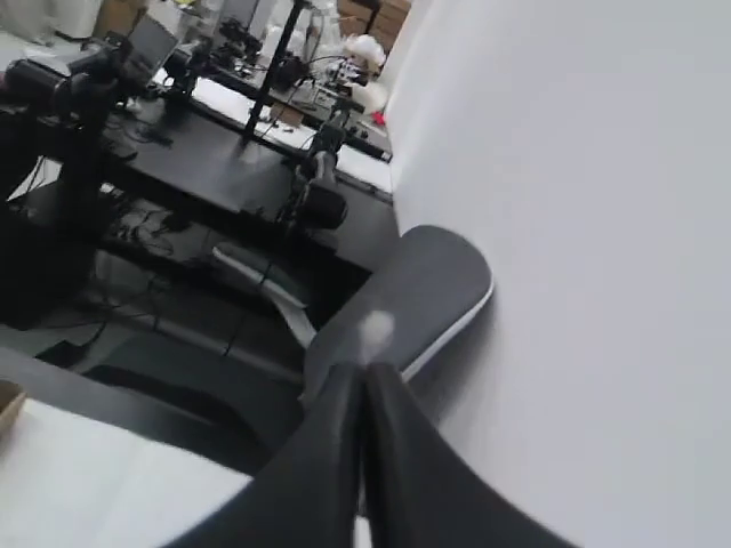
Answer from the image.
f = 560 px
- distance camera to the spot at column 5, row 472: 0.52 m.
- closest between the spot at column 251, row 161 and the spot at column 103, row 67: The spot at column 103, row 67.
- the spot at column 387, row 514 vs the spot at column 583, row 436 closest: The spot at column 387, row 514.
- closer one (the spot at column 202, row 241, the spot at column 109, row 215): The spot at column 109, row 215.
